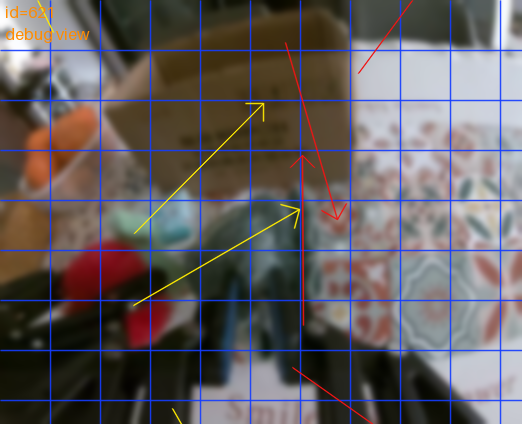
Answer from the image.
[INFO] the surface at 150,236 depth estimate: 159 millimetres
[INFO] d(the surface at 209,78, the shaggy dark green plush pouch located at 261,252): 140 millimetres
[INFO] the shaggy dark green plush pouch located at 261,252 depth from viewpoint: 123 millimetres
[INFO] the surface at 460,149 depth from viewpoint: 268 millimetres
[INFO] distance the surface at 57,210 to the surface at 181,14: 1562 millimetres
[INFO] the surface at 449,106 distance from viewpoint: 311 millimetres
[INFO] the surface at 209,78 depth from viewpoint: 182 millimetres
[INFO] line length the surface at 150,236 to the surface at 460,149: 362 millimetres
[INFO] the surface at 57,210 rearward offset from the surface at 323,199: 100 millimetres
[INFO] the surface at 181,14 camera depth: 1296 millimetres
